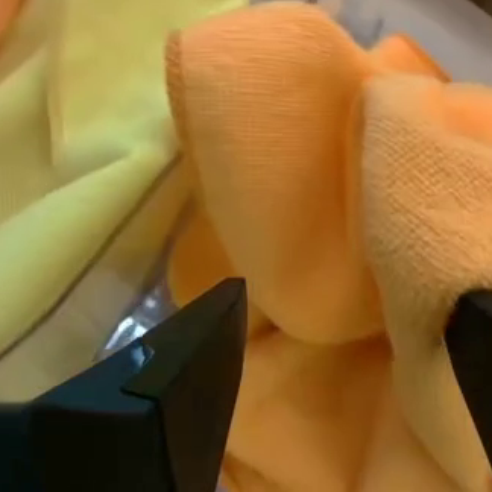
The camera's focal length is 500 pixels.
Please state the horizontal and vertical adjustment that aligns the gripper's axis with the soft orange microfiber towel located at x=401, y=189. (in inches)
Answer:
0.4 to the right, 0.9 up
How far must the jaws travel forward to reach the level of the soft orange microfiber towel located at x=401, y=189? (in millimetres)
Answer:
13
